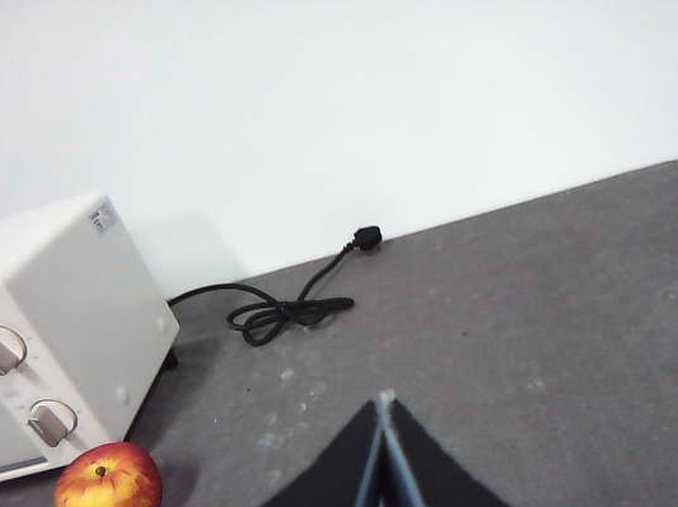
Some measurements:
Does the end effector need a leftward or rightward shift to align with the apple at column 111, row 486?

left

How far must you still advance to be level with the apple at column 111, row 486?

approximately 0.236 meters

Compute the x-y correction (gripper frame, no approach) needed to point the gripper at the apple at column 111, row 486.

0.198 meters to the left / 0.201 meters down

